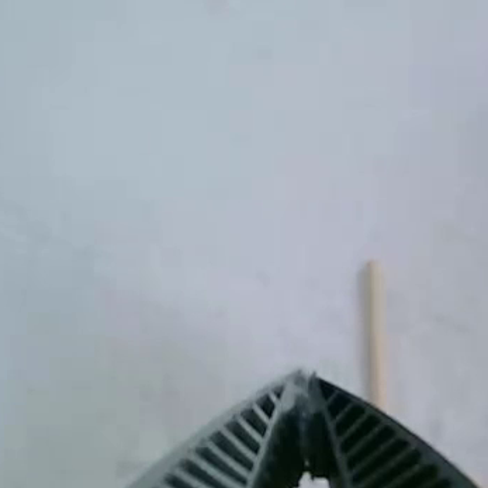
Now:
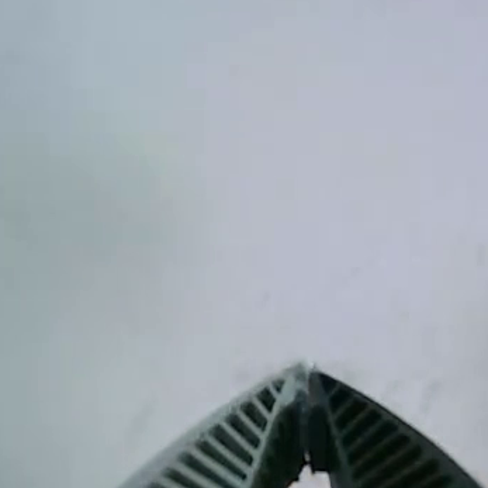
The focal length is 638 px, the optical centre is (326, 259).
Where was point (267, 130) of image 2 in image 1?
[290, 126]
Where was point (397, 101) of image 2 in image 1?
[432, 94]
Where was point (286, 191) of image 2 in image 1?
[311, 185]
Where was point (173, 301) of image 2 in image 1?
[178, 306]
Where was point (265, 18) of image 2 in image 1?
[287, 28]
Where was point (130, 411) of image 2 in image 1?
[116, 439]
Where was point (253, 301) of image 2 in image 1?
[274, 303]
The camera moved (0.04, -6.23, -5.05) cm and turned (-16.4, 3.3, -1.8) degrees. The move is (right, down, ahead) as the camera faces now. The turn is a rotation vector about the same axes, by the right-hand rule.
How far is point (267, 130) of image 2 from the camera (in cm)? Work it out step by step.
Match in image 1: (290, 126)
Lens distortion: small
Corrected for the turn = (290, 126) rotated by (16.4, -3.3, 1.8) degrees = (254, -86)
Shift in y = -86 − 130 = -216 px
Pixels from centre = -86 − 259 = -345 px
Depth = (focal length × move down − pixels from centre × move ahead) / shift = (638 × (-6.23) − (-345) × (-5.05)) / (-216) = (-3974.74 − 1742.25) / (-216) = -5716.99 / (-216) = 26.5 cm
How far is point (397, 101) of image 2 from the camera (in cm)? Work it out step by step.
Match in image 1: (432, 94)
Lens distortion: small
Corrected for the turn = (432, 94) rotated by (16.4, -3.3, 1.8) degrees = (414, -117)
Shift in y = -117 − 101 = -218 px
Pixels from centre = -117 − 259 = -376 px
Depth = (focal length × move down − pixels from centre × move ahead) / shift = (638 × (-6.23) − (-376) × (-5.05)) / (-218) = (-3974.74 − 1898.8) / (-218) = -5873.54 / (-218) = 26.9 cm
